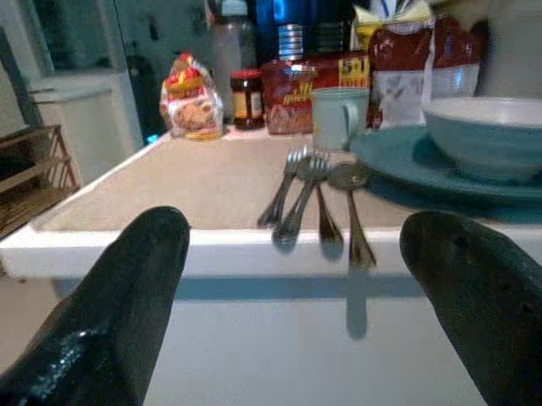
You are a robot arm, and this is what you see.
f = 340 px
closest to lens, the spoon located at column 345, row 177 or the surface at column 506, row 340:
surface at column 506, row 340
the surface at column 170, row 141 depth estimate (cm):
59
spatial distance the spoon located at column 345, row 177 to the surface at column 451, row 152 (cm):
10
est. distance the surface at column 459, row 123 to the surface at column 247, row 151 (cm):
29
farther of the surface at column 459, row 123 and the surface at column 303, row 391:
surface at column 303, row 391
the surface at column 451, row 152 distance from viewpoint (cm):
32
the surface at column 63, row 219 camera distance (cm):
33
